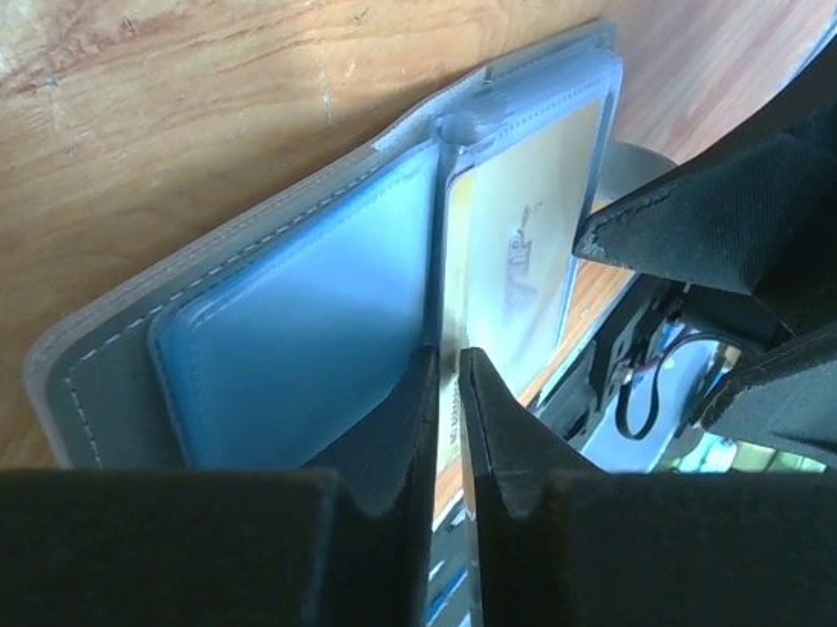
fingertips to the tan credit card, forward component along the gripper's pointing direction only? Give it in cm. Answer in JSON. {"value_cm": 2.1}
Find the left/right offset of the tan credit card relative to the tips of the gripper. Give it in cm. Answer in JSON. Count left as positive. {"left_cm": -1.3}
